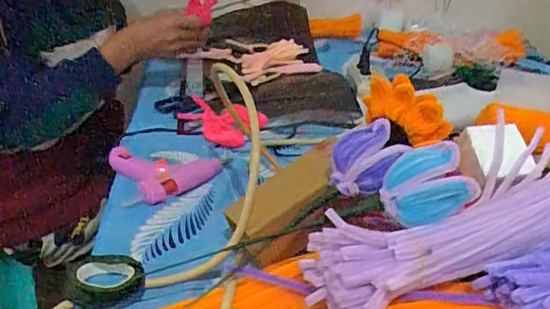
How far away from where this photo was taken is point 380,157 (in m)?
0.397

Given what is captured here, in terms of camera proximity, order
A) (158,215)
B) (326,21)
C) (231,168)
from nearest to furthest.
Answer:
1. (158,215)
2. (231,168)
3. (326,21)

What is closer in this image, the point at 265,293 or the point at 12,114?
the point at 265,293

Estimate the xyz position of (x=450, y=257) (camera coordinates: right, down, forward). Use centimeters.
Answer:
(13.0, 7.6, 36.6)

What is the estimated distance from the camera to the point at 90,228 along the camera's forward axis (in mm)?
908

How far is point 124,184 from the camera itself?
64.3 cm

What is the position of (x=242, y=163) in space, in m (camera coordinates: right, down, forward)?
(-0.041, 0.012, 0.639)

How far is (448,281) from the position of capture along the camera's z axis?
0.372 m

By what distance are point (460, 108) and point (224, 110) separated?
1.217 ft

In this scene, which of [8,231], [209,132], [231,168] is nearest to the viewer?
[231,168]

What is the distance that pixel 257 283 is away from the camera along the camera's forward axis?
15.46 inches

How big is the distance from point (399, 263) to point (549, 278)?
0.349ft

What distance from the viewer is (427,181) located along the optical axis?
37.5 cm

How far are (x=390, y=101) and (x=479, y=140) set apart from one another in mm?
96

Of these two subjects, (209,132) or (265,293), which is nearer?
(265,293)

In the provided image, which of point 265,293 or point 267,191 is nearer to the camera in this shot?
point 265,293

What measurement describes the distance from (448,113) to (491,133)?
0.289 m

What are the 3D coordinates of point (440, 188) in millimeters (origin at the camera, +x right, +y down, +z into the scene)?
(125, 26, 375)

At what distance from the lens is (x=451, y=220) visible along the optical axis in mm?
379

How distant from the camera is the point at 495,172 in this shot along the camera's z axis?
1.521 feet

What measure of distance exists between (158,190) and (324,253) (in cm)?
27.8

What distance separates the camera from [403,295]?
361mm

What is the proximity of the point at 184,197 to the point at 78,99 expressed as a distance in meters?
0.348
